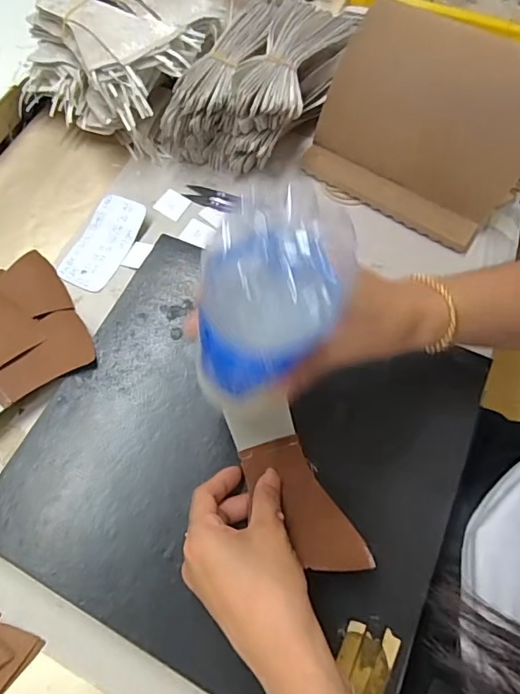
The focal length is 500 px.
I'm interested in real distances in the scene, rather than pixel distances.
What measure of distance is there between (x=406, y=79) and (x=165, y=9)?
24.1 cm

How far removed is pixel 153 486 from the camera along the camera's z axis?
36.7 cm

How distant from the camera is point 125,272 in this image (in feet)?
1.514

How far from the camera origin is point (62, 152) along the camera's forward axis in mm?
509

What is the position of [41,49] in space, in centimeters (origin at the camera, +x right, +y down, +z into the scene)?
(-23.6, -31.8, 49.0)

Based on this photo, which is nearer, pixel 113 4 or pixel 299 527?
pixel 299 527

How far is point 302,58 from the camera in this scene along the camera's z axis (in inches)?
19.74

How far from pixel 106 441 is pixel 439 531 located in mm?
252

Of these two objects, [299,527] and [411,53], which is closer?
[299,527]

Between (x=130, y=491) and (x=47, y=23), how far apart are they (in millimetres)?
471

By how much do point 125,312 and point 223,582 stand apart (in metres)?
0.236

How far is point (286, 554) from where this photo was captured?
304 millimetres

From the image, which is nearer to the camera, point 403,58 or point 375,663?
point 375,663

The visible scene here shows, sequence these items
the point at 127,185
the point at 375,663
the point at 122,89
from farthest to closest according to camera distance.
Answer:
the point at 127,185 → the point at 122,89 → the point at 375,663

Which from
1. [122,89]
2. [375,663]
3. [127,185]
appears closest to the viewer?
[375,663]

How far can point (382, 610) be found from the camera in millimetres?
352

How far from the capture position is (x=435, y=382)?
0.412 meters

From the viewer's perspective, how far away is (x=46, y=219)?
19.01 inches

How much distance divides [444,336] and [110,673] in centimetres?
31.7

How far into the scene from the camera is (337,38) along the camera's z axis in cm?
53.9

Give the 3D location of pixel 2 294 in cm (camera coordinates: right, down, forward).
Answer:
(-23.5, -4.8, 41.7)

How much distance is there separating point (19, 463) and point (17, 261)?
7.80 inches

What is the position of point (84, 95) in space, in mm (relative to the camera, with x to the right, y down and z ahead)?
(-186, -264, 488)
